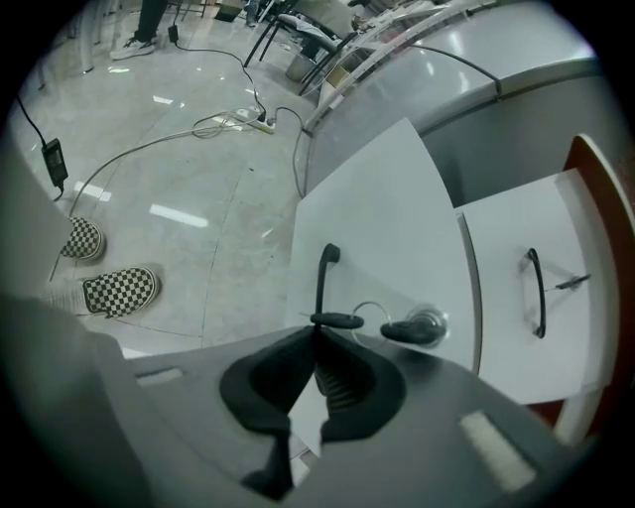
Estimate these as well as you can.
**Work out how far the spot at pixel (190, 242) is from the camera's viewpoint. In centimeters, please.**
34.3

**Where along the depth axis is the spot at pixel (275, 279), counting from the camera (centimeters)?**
47.8

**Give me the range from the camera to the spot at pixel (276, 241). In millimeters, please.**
507

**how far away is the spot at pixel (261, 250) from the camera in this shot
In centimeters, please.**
47.0

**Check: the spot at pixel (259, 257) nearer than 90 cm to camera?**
yes

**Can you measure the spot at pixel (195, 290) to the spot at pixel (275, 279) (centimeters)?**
23.8

